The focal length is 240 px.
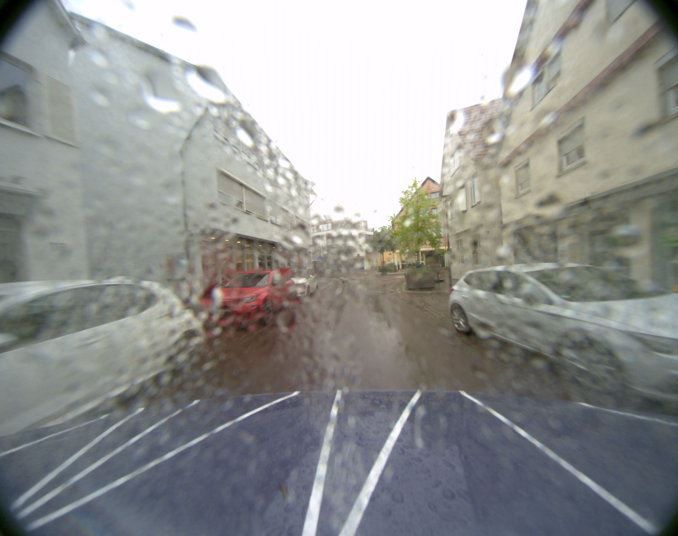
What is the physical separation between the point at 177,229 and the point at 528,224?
45.6ft

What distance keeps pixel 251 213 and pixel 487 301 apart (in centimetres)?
1169

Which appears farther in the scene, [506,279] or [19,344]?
[506,279]

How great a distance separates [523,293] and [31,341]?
636cm

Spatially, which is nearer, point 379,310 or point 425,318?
point 425,318

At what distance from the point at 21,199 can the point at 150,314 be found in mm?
4264

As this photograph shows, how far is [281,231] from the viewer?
16325 millimetres

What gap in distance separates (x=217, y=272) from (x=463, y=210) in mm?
14599

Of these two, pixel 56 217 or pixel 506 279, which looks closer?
pixel 506 279

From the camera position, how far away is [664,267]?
5066 millimetres

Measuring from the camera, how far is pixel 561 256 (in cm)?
785

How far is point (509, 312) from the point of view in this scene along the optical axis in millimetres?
3708

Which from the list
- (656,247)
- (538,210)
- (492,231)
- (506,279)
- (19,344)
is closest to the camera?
(19,344)

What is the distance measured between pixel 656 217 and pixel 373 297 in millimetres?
9643

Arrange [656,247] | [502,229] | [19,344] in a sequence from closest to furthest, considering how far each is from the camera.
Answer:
[19,344], [656,247], [502,229]

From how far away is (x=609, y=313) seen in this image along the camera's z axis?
2.89 metres

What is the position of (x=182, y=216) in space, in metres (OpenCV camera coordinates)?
(-6.20, -2.14, 9.35)

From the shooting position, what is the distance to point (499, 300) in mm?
3988

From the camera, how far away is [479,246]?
14101 mm

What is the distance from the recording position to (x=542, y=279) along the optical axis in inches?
146

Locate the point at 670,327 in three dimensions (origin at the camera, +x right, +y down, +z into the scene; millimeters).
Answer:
(3424, 582, 2467)

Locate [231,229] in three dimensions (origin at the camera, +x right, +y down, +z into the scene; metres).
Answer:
(-4.85, -1.82, 10.64)

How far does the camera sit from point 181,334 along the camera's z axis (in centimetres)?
352
